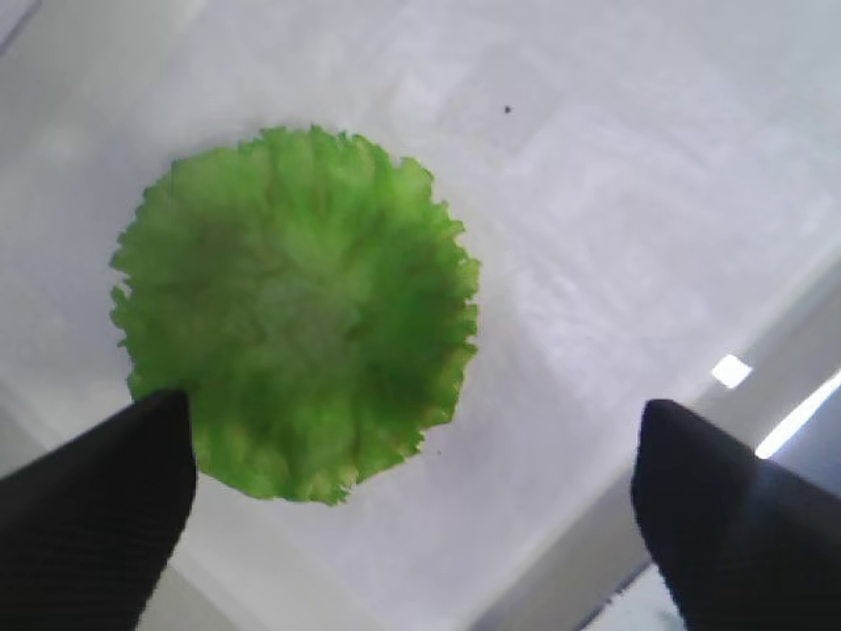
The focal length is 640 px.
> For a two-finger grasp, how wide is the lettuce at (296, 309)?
117 millimetres.
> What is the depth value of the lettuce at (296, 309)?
200 millimetres.
